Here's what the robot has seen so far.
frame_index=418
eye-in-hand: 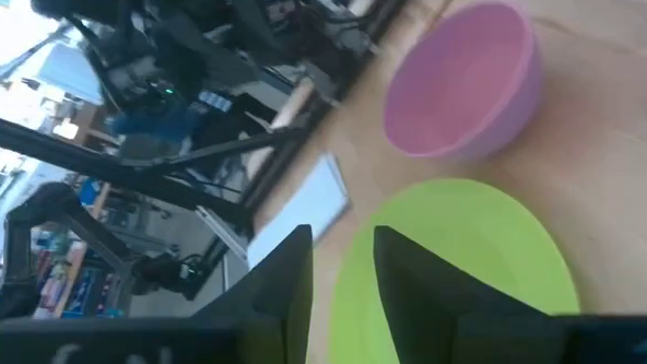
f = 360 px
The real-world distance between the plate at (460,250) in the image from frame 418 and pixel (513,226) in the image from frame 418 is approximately 5.4 cm.
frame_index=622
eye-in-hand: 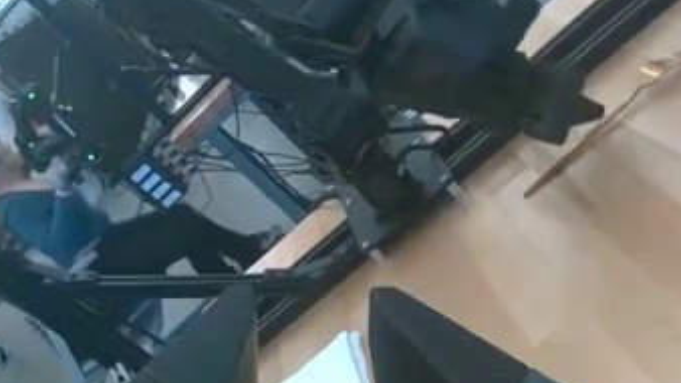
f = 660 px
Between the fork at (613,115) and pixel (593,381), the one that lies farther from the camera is the fork at (613,115).
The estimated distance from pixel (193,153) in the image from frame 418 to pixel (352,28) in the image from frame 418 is 34.2 cm.
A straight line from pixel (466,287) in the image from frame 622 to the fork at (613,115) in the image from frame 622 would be 20.2 cm long.
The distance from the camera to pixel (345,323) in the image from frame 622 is 67.3 cm.
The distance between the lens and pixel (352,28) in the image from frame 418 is 57.4 cm.
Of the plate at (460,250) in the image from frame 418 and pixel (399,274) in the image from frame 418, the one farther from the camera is the plate at (460,250) in the image from frame 418.
